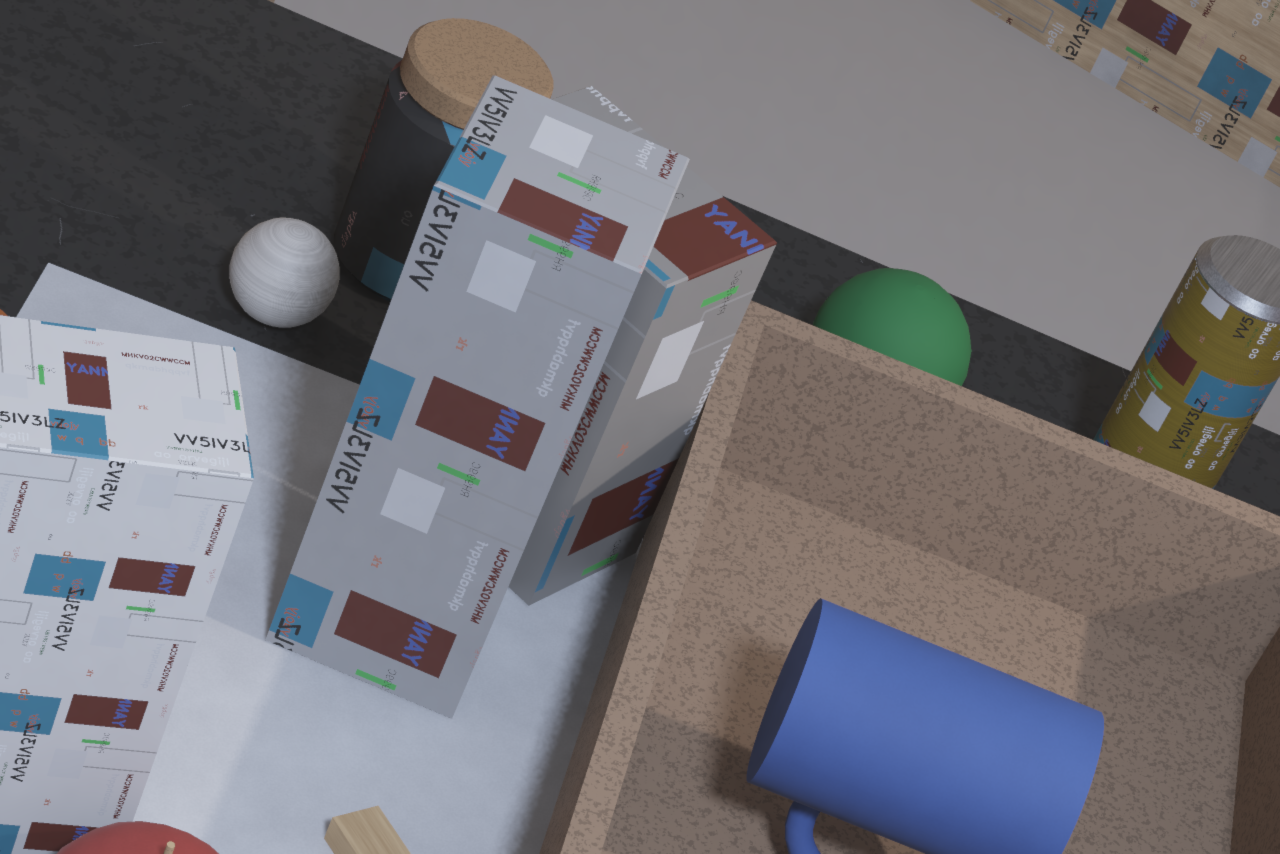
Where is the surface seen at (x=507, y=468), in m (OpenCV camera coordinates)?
(-0.044, 0.014, 1.145)

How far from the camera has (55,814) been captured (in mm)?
1059

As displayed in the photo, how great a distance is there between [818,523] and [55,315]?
1.014 ft

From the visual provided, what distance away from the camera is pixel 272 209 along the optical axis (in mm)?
1406

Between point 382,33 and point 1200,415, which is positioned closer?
point 1200,415

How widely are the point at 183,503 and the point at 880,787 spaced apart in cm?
28.5

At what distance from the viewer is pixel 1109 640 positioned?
1.369m

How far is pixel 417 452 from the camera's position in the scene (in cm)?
115.0

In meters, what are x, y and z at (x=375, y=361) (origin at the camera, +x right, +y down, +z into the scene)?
(-0.087, -0.022, 1.132)

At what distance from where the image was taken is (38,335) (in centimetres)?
99.3

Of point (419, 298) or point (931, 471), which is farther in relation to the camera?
point (931, 471)

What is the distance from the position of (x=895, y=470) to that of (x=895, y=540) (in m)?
0.034

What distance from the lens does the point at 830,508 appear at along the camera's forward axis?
4.494 ft

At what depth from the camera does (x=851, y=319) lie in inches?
54.76

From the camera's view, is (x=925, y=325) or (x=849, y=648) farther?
(x=925, y=325)

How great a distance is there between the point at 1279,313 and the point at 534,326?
370 millimetres

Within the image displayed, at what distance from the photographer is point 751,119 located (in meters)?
3.328

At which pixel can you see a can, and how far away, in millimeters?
(1204, 364), 1363 millimeters
